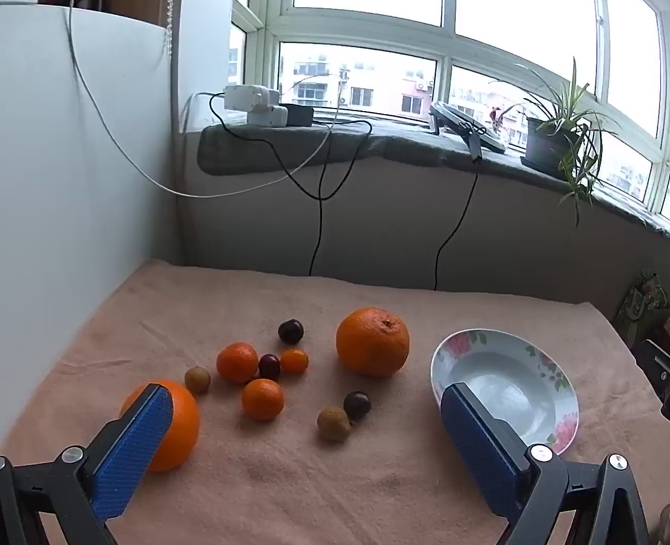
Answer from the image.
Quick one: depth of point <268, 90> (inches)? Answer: ~19.7 inches.
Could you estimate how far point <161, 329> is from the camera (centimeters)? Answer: ~33.1 centimeters.
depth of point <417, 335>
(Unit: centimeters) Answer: ~37.5 centimeters.
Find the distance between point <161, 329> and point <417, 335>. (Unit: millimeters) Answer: ~309 millimeters.
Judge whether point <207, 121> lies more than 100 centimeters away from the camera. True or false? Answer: False.
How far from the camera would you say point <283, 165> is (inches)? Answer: ~20.2 inches.
